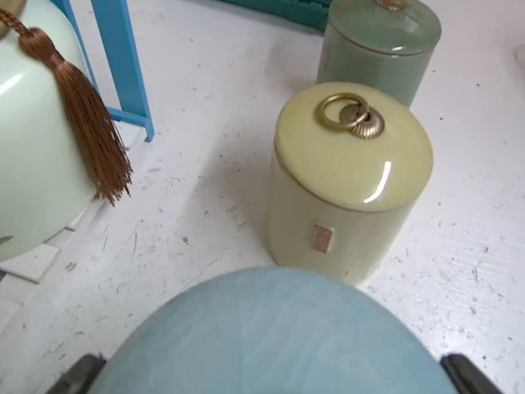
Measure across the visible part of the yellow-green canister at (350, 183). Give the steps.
True span ≈ 6.9 cm
Opposite edges: (271, 160), (416, 202)
Span in the image = √((416 - 271)² + (202 - 160)²) = 151 px
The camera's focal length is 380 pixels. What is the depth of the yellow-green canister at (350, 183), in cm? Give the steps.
Depth = focal length × true span / span in the image = 380 × 6.9 / 151 = 17.4 cm
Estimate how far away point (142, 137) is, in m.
0.284
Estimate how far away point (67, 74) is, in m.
0.178
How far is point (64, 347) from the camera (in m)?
0.197
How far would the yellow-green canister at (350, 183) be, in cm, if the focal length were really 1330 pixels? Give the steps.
Depth = focal length × true span / span in the image = 1330 × 6.9 / 151 = 60.8 cm
